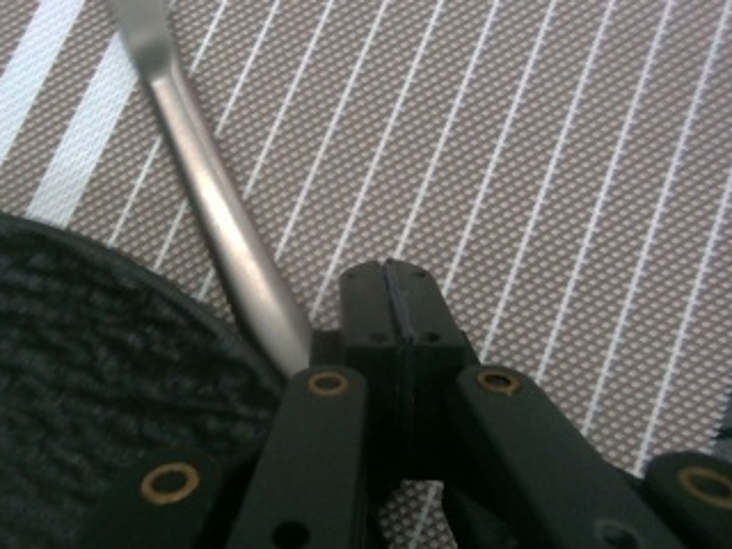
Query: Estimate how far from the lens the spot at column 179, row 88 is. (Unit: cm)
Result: Estimated at 11.5 centimetres.
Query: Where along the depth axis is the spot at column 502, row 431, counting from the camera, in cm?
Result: About 6.2 centimetres.
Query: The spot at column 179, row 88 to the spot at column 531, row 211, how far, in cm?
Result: Somewhere around 8.7 centimetres.
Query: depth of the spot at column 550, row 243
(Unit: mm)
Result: The depth is 115 millimetres.
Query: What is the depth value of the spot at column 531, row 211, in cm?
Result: 11.6 centimetres, roughly.
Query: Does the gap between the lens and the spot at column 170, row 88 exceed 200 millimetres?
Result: Nope.
